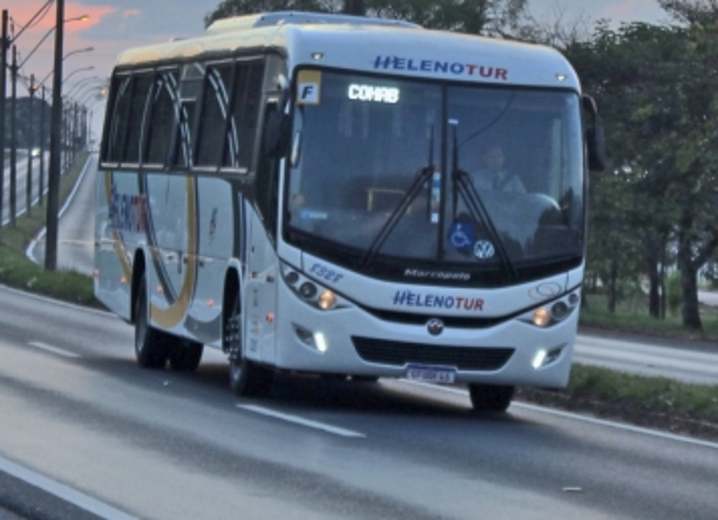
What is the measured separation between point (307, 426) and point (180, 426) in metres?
1.09

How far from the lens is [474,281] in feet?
57.1

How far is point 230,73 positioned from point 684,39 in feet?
135

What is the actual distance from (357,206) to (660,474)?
454 cm

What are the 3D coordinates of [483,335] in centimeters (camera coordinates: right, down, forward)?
(106, 65, 1741)

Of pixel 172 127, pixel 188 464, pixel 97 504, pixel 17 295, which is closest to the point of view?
pixel 97 504

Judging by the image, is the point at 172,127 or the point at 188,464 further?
the point at 172,127

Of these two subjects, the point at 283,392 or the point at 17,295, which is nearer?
the point at 283,392

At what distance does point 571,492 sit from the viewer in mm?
12778

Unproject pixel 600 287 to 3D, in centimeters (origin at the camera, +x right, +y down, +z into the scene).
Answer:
(805, 91, 6769)

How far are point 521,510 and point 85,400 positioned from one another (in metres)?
7.04

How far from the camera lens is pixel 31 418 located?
16.2 metres

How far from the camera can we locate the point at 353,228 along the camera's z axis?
1740cm

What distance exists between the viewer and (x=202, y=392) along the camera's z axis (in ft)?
64.1

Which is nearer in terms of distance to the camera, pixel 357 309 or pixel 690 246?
pixel 357 309

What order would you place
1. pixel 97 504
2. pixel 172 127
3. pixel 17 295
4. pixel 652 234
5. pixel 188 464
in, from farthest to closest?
pixel 652 234, pixel 17 295, pixel 172 127, pixel 188 464, pixel 97 504

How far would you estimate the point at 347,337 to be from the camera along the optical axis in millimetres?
17285

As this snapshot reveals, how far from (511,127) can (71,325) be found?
1394 centimetres

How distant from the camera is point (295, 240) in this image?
17.3 meters

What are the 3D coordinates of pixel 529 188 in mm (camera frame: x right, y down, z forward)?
(1493, -628, 17770)

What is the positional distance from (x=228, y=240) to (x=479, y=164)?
2748 millimetres

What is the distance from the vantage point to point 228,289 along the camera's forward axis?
19153mm

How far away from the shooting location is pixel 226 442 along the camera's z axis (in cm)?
1509
